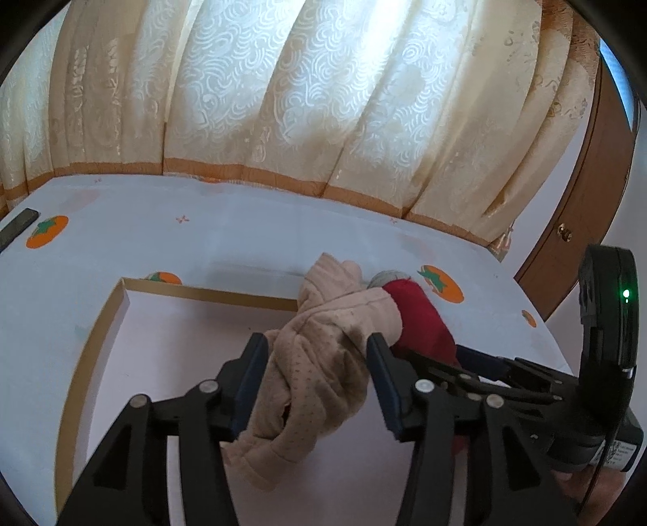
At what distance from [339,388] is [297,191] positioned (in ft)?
1.27

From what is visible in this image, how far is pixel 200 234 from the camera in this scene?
0.900 feet

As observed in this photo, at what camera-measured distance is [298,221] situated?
36.1cm

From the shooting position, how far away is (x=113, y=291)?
0.477 feet

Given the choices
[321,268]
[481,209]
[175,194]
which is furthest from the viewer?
[481,209]

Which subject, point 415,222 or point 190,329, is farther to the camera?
point 415,222

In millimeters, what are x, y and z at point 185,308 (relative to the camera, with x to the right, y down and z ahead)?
(-107, 27, 180)

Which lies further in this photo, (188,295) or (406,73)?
(406,73)

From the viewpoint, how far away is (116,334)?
145 millimetres

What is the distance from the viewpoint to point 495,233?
0.54m

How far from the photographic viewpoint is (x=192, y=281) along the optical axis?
0.22 meters

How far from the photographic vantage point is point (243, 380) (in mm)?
78

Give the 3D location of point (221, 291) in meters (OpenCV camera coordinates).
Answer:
(-0.075, 0.012, 0.184)

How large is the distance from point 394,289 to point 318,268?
0.188ft

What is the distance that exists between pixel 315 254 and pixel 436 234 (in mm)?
331

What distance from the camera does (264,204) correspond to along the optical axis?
0.37 meters

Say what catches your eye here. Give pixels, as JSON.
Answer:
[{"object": "wooden cabinet door", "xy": [582, 227]}]

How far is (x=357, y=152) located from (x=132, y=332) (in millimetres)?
413
